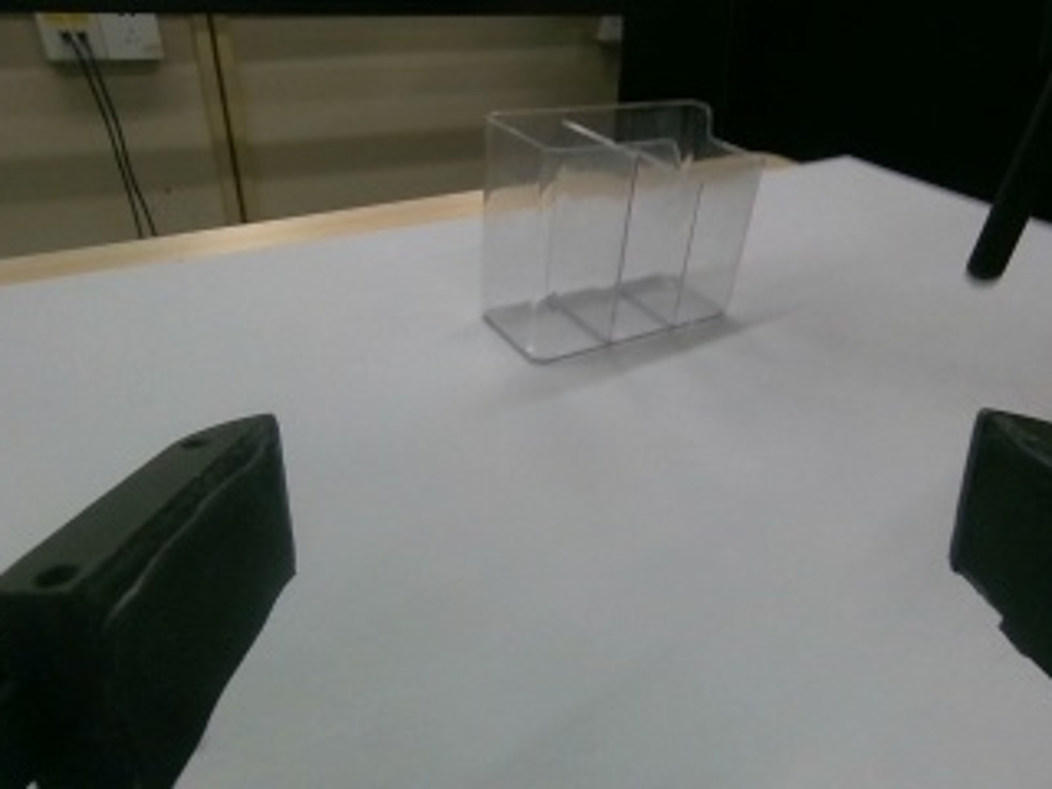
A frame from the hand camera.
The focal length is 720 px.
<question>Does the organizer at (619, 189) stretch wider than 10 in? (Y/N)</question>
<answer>N</answer>
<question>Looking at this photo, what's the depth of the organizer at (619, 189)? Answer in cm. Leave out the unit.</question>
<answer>30.1</answer>
